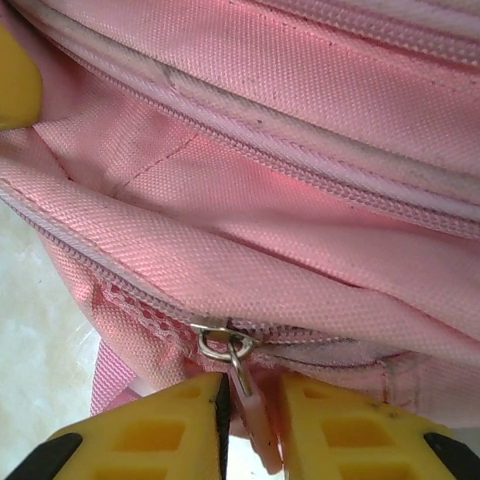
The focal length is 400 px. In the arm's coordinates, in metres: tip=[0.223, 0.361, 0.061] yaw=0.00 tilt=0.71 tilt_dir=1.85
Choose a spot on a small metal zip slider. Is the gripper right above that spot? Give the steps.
Small metal zip slider: at (222, 340)
Where the gripper would land: (254, 392)
Gap right in the picture ≈ -0.003 m
Gap up in the picture ≈ 0.012 m
Picture right, in the arm's axes = (cos(yaw), sin(yaw)) = (cos(0.00), sin(0.00)) = (1.000, 0.000)
Picture up, in the arm's axes = (-sin(yaw), cos(yaw)) = (0.000, 1.000)
Move = gap right × picture right + gap up × picture up = -0.003 × (1.000, 0.000) + 0.012 × (0.000, 1.000) = (-0.003, 0.012) m
New position = tip + move = (0.223, 0.361) + (-0.003, 0.012) = (0.220, 0.373) m
Length of the move = √((-0.003)² + 0.012²) = 0.012 m
Lined up (within 0.02 m)? 0.012 < 0.02, so yes
